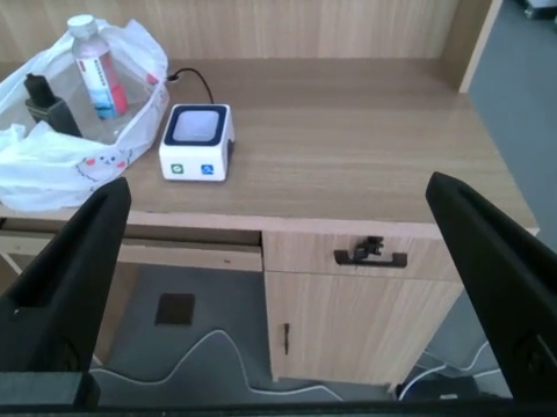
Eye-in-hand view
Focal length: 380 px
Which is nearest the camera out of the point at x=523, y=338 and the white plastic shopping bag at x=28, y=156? the point at x=523, y=338
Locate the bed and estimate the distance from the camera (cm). I don't see any bed in this image.
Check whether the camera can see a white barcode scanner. yes
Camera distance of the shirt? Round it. I can't tell, because I don't see any shirt.
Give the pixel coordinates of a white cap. x=81, y=26
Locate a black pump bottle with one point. x=49, y=107
